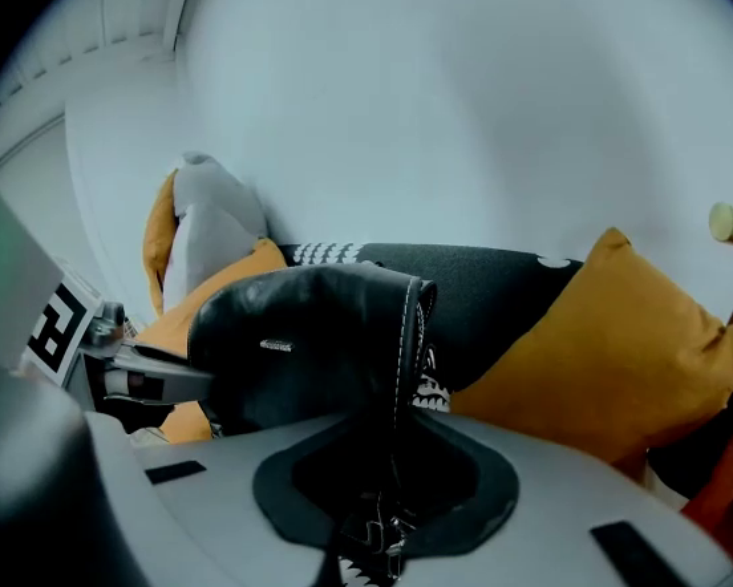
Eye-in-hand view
Q: Distance of point 288,237 from camera < 100 centimetres? Yes or no?
A: yes
Q: What depth does the camera see point 356,156 at? Give it in cm. Number only.
A: 37.7
Q: which one is more distant point 314,140 or point 389,148
A: point 314,140
Q: How far is point 254,202 to point 566,383? Give it in cm. Number only.
A: 91.3
Q: Order point 566,383 and point 490,165 by distance to the camera: which is closest?
A: point 566,383
Q: From point 356,156, how far is point 490,165? Give it in cm. Number only.
A: 26.4
Q: Depth estimate for point 254,202, please. Give it in cm. Number only.
A: 68.0
Q: How far do you reckon point 389,148 is from point 314,140? Give it in cm. Number only.
A: 22.6
